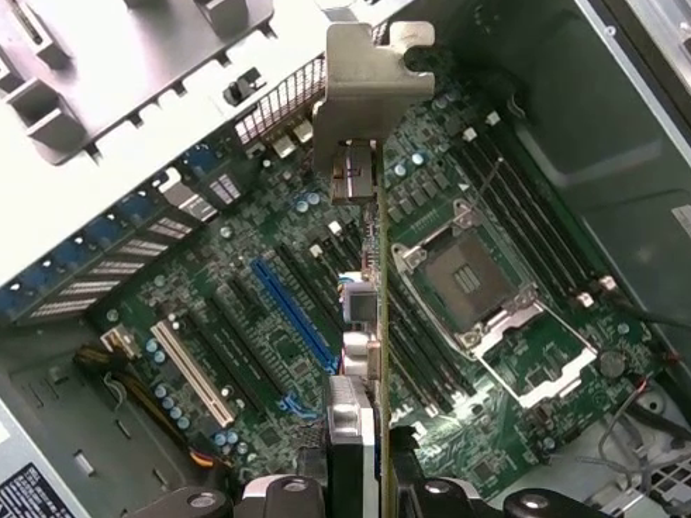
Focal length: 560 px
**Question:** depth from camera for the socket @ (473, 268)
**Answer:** 405 mm

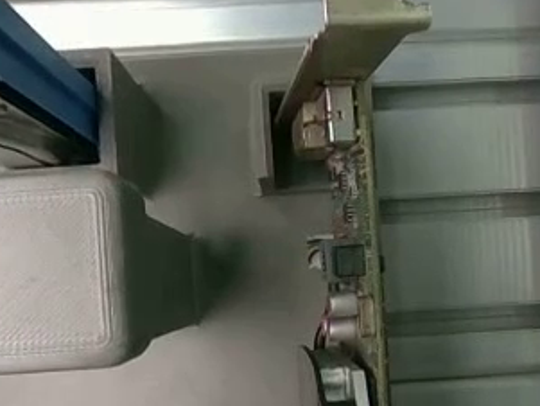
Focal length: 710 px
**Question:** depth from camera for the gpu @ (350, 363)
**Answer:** 166 mm

